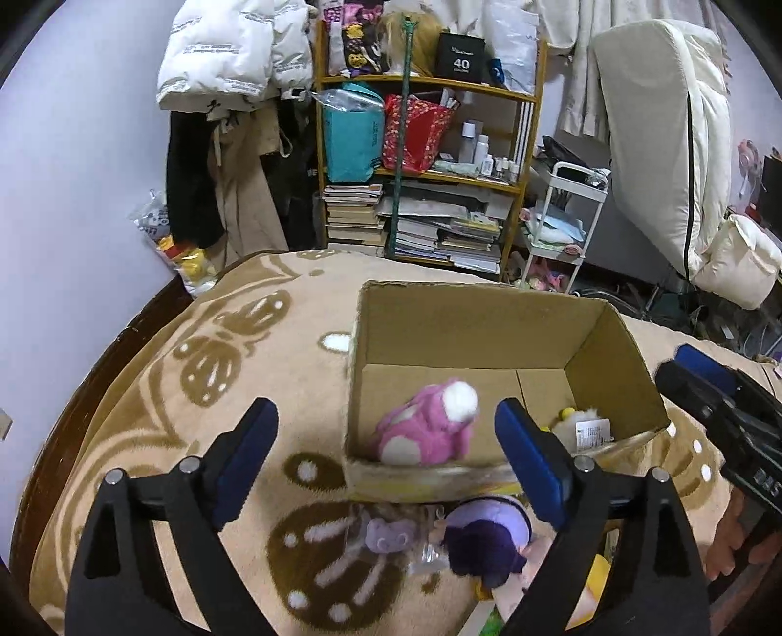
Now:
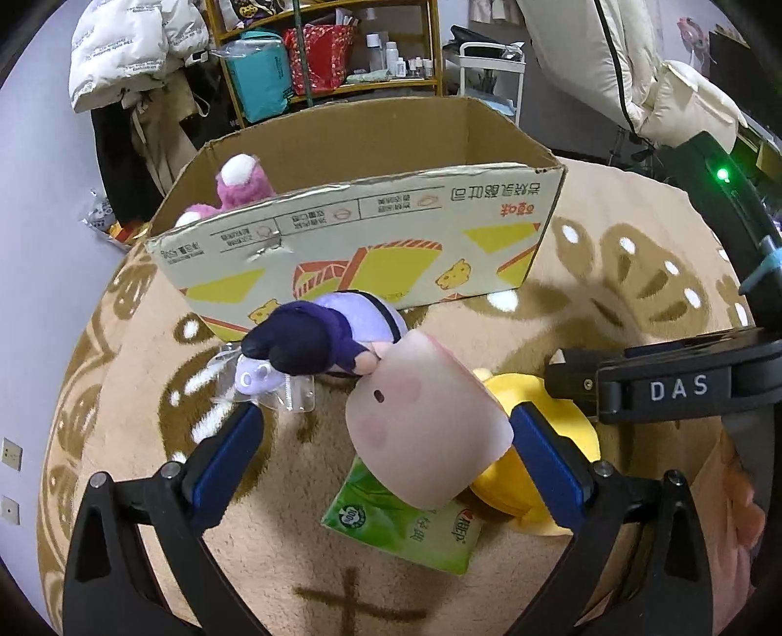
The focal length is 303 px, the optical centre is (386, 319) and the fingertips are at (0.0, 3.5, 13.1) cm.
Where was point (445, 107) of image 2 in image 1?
[584, 309]
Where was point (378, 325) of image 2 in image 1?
[525, 534]
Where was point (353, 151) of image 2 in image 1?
[499, 331]
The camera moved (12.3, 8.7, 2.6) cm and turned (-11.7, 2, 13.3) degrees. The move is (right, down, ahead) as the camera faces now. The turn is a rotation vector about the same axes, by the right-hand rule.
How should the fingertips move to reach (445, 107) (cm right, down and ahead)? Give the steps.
In image 1: (584, 309)
Lens distortion: too large to triangulate
Depth: about 22.1 cm
Right of the camera: about 5.3 cm
Down from the camera: about -19.1 cm
From the fingertips = (right, down, depth) - fingertips = (5.3, -19.1, 22.1) - (0.0, 3.5, 13.1) = (5.3, -22.6, 9.0) cm
Between the fingers? no
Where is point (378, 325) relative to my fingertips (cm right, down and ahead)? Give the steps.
In image 1: (525, 534)
Lens distortion: too large to triangulate
Depth: about 15.8 cm
Right of the camera = (x - centre x) * depth / focal length = (378 - 386) * 15.8 / 303 = -0.4 cm
Down from the camera = (y - centre y) * depth / focal length = (325 - 319) * 15.8 / 303 = 0.3 cm
From the fingertips = (right, down, depth) - fingertips = (-0.4, 0.3, 15.8) - (0.0, 3.5, 13.1) = (-0.4, -3.2, 2.7) cm
Between the fingers? no
